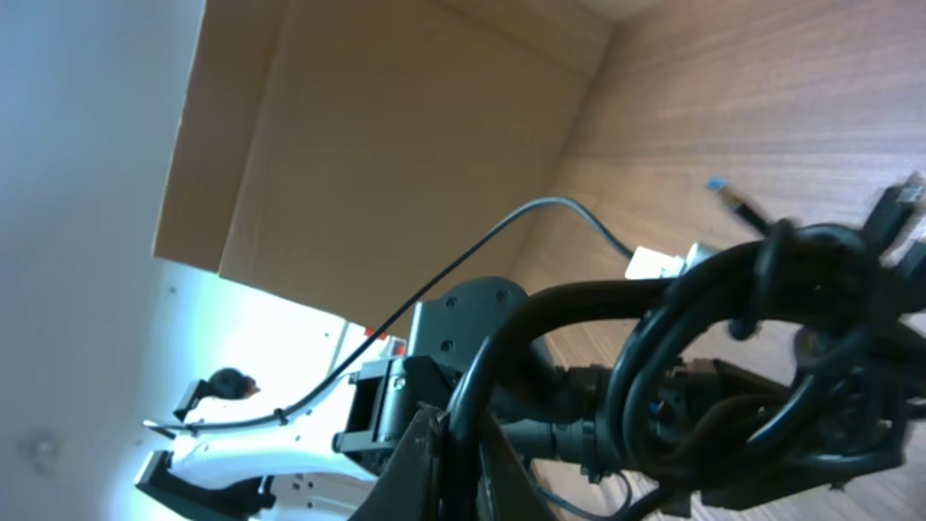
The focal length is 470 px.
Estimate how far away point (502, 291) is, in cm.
23.8
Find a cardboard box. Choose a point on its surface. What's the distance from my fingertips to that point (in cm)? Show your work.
Where the fingertips would meet: pixel (457, 431), depth ≈ 9.5 cm
Cardboard box: pixel (381, 110), depth ≈ 93.4 cm
Forward = object depth - fingertip depth = 93.4 - 9.5 = 83.9 cm
Right of the fingertips ≈ -15.3 cm
Down from the fingertips ≈ -33.1 cm
Straight-line distance = √(forward² + right² + down²) = √(83.9² + (-15.3)² + (-33.1)²) = 91.5 cm
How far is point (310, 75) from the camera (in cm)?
90.6
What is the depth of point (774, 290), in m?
0.10
